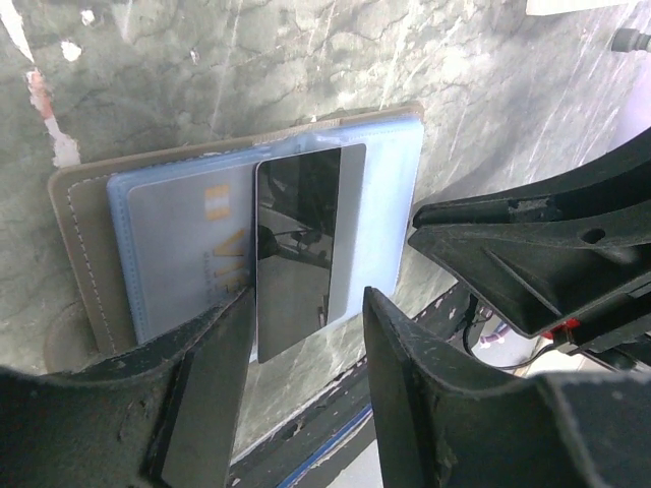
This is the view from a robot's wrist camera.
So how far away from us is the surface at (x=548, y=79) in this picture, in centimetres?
The camera is 28.9 cm from the surface at (x=548, y=79).
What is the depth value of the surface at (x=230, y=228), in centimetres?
The camera is 13.1 cm from the surface at (x=230, y=228).
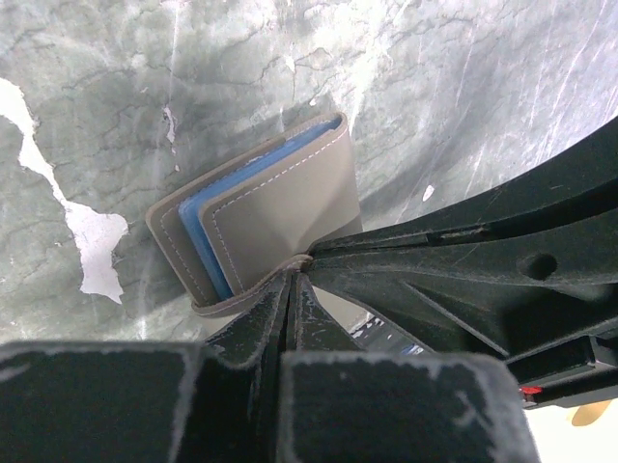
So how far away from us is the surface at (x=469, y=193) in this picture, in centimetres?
The camera is 25.9 cm from the surface at (x=469, y=193).
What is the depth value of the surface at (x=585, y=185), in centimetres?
The camera is 10.9 cm from the surface at (x=585, y=185).
